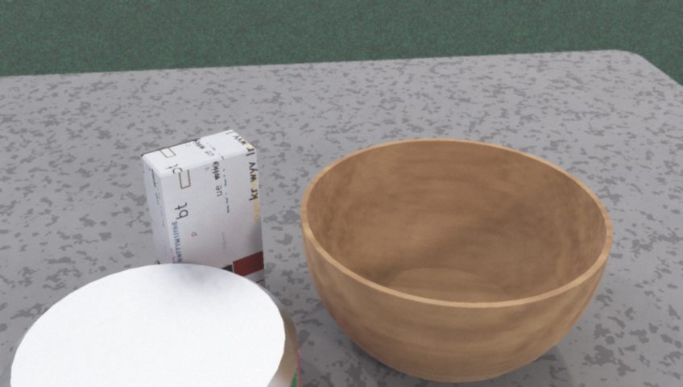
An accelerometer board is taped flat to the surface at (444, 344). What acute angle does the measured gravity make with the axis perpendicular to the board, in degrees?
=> 80
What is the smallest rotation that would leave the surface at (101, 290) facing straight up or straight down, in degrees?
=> 0
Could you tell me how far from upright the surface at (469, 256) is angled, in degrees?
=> 42
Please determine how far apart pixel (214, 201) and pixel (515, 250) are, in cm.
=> 11.9
